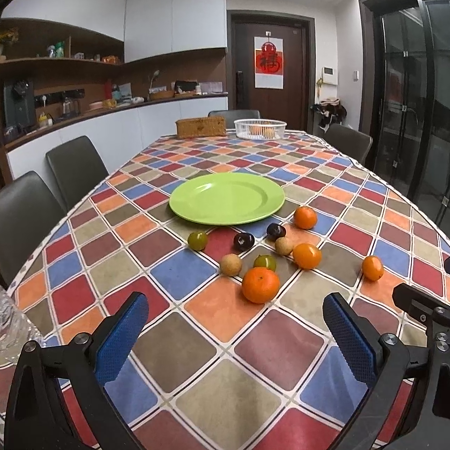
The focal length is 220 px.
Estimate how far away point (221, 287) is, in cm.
25.0
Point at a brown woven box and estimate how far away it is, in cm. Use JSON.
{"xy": [203, 126], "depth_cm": 98.8}
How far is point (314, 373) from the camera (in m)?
0.158
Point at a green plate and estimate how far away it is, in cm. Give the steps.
Location: (229, 198)
Edge pixels: (169, 198), (284, 198)
Apparent size = 284 - 169 = 115 px
Actual size ~ 21.6 cm
Depth = focal length * actual size / apparent size = 220 * 21.6 / 115 = 41.3 cm
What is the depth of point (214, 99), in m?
1.767
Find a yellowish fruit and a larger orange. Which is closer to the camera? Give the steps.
Yellowish fruit: pixel (231, 264), depth ~ 25.3 cm
Larger orange: pixel (260, 283), depth ~ 21.6 cm
Comparison: 21.6 < 25.3
Closer: larger orange
